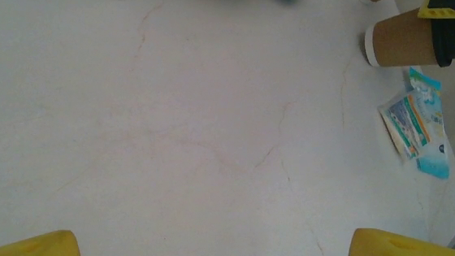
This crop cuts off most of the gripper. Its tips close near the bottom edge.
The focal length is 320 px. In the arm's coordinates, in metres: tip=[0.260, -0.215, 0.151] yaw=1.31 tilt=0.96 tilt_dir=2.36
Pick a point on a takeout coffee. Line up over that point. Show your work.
Takeout coffee: pixel (399, 45)
Going straight down, the gripper lands at: (87, 244)
Gap right in the image ≈ 0.356 m
Gap up in the image ≈ 0.243 m
Image right, in the arm's axes = (cos(yaw), sin(yaw)) = (cos(1.31), sin(1.31)) = (0.258, 0.966)
Image up, in the arm's axes = (-sin(yaw), cos(yaw)) = (-0.966, 0.258)
Move = gap right · image right + gap up · image up = 0.356 · (0.258, 0.966) + 0.243 · (-0.966, 0.258) = (-0.143, 0.407) m
Goal = tip + move = (0.260, -0.215) + (-0.143, 0.407) = (0.117, 0.192) m
Length of the move = √((-0.143)² + 0.407²) = 0.431 m
Lined up before moving (within 0.02 m)? 0.431 ≥ 0.02, so no
